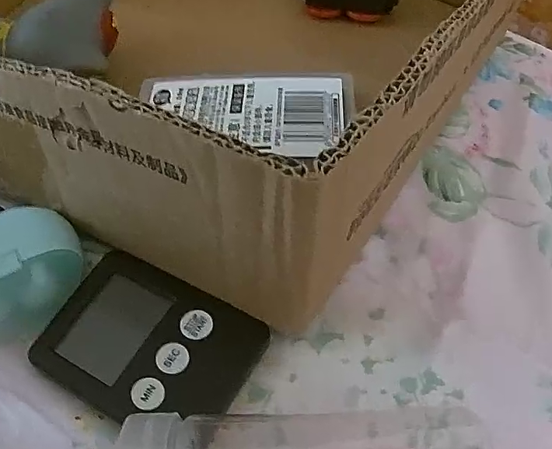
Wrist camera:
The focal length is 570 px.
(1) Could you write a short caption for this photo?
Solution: An open cardboard box sits on a floral cloth beside a black digital timer.
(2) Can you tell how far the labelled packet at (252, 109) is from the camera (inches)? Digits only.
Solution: 8.7
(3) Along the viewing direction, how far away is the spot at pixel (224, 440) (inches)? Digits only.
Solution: 4.6
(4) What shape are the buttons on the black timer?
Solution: Round, like small discs
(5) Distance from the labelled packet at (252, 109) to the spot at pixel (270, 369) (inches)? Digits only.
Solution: 3.9
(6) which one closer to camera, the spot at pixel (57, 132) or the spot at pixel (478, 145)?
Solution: spot at pixel (57, 132)
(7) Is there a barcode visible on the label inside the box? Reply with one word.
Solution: Yes
